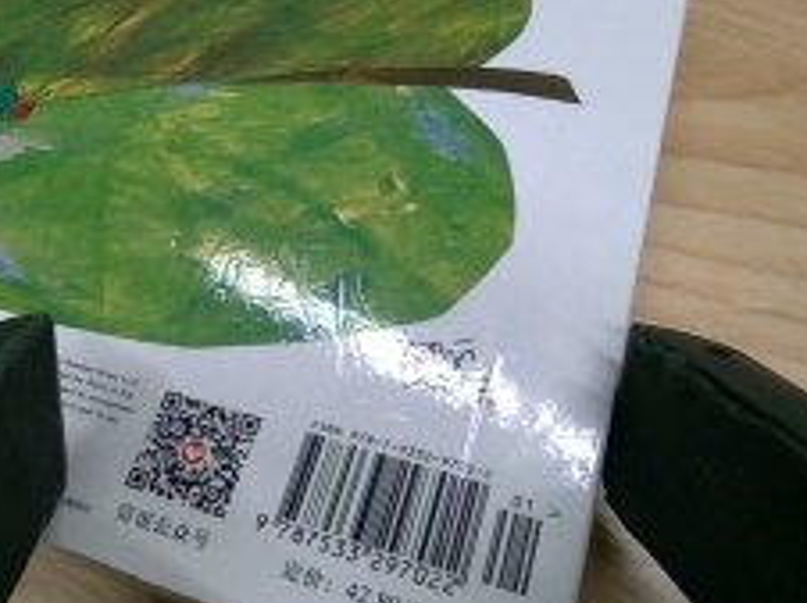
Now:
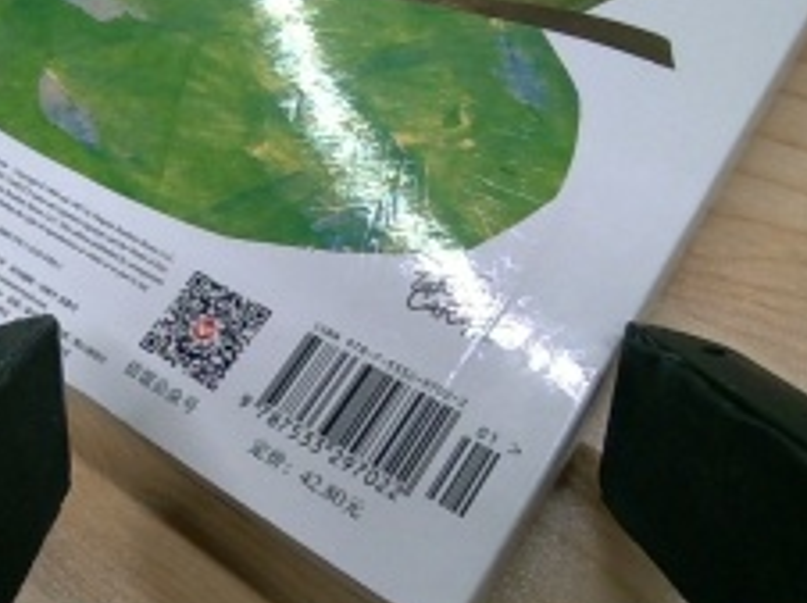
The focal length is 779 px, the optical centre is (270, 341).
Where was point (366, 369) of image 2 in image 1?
moved
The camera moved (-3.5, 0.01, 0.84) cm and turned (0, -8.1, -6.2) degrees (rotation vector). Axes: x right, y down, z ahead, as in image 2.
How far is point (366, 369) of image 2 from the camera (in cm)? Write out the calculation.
Same point in image 1: it moved, so can't triangulate
Estimated depth ~ 9.5 cm
